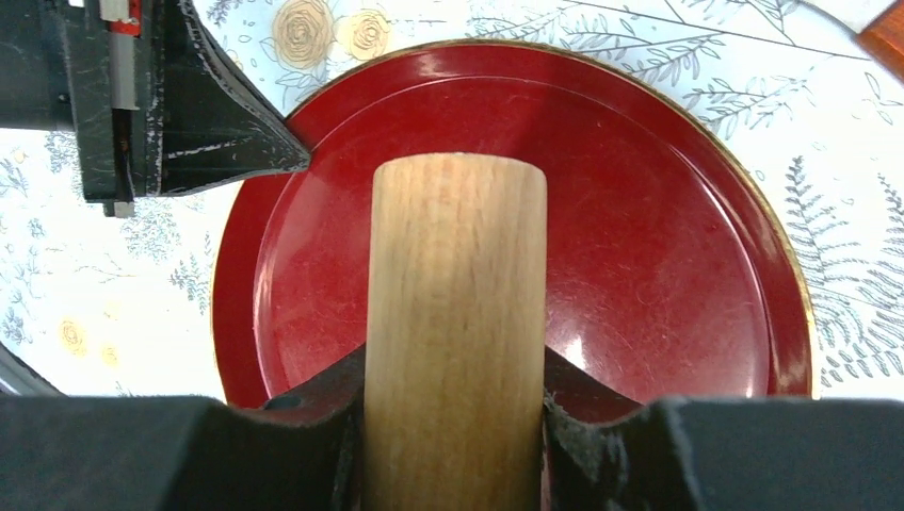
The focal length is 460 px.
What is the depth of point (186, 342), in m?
0.320
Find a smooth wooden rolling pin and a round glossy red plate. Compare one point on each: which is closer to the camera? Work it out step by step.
Smooth wooden rolling pin: at (456, 293), depth ≈ 7.7 cm
Round glossy red plate: at (679, 303), depth ≈ 21.0 cm
Compare the depths: 7.7 < 21.0
Closer to the camera: smooth wooden rolling pin
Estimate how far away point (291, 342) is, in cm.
28.8
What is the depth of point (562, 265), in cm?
22.5
